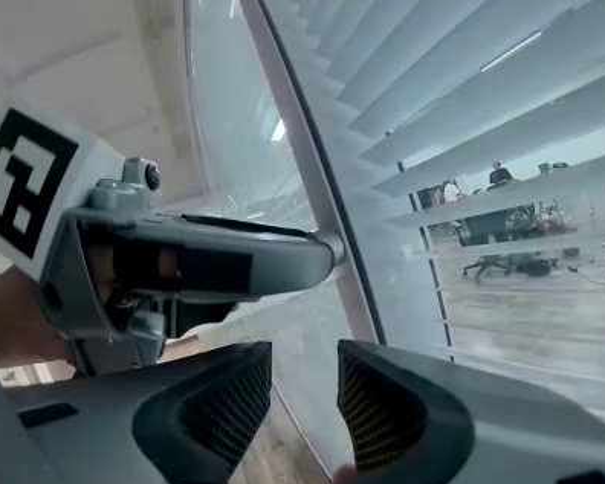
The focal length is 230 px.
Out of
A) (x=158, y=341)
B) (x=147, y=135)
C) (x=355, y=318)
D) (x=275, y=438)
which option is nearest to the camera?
(x=158, y=341)

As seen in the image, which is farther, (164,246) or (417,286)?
(417,286)

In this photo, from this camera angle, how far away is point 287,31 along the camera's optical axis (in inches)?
5.87

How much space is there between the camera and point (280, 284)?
0.403ft

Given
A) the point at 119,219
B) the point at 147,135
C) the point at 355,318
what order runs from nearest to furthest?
1. the point at 119,219
2. the point at 355,318
3. the point at 147,135

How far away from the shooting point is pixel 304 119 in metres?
0.15

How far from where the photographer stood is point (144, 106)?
227.1 cm

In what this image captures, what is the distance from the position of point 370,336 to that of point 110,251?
168 millimetres

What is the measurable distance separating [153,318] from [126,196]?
0.08m

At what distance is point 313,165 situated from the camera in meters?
0.16

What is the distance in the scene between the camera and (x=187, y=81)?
1.27m

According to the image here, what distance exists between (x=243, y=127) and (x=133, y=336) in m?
0.43

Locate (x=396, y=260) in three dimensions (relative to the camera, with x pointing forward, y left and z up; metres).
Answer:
(0.145, -0.062, -0.012)

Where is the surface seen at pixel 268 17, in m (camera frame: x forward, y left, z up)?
(0.149, 0.031, 0.196)

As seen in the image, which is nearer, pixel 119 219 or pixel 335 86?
pixel 119 219

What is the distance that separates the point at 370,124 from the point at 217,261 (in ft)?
0.41

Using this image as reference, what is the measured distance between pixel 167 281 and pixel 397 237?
137 millimetres

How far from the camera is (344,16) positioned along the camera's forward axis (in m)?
0.11

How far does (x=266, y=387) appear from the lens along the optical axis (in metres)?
0.10

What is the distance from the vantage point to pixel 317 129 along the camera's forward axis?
5.98 inches

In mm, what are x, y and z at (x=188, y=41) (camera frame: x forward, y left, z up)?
(914, 620, 1068)

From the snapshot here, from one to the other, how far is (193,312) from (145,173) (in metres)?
0.10

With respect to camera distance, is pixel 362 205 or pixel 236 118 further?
pixel 236 118
